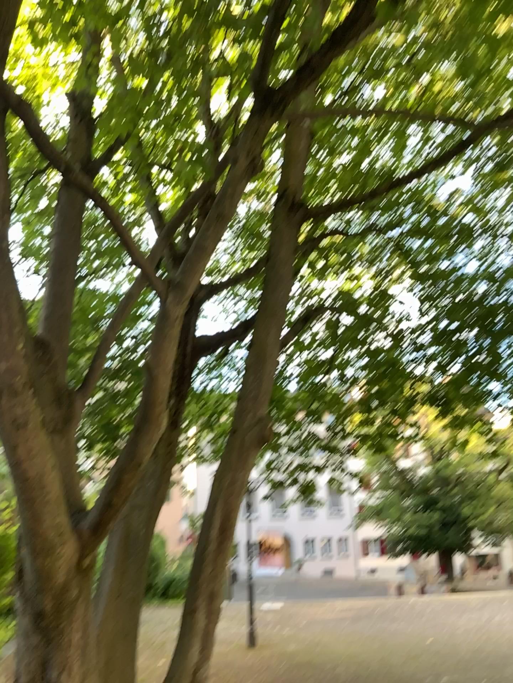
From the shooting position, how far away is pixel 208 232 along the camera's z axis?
2773 millimetres

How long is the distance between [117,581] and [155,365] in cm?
153

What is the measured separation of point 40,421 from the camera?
2705mm

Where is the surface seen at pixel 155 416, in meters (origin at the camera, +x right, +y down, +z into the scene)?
(-0.50, 0.41, 2.87)

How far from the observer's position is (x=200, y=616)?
3609 mm

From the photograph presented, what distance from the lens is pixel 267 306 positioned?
13.1 feet

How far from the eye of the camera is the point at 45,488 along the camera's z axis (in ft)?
9.34

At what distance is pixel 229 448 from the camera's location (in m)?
3.78

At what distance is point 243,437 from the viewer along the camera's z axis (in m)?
3.78

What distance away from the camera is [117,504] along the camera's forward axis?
122 inches

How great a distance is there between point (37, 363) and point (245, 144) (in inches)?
56.6

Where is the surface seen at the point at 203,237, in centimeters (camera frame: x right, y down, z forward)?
(-25, -47, 278)

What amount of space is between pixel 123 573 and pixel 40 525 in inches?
31.4

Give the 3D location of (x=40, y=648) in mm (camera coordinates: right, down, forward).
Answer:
(-1228, 1794, 3258)

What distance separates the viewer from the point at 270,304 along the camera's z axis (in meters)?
3.98
